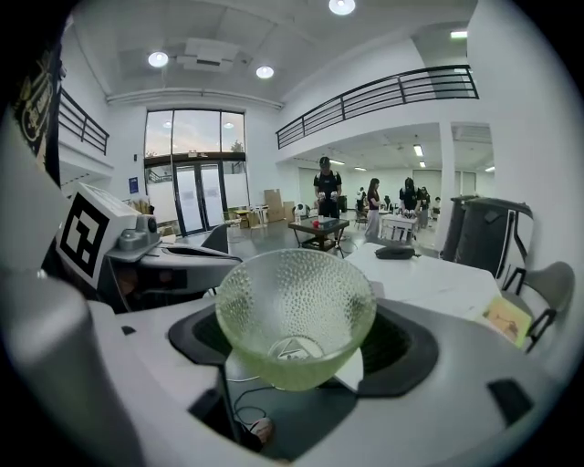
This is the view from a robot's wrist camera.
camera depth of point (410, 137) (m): 2.46
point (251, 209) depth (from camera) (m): 3.28
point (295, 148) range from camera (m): 4.40
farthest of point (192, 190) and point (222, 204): point (222, 204)
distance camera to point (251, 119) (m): 4.35
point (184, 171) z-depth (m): 3.61
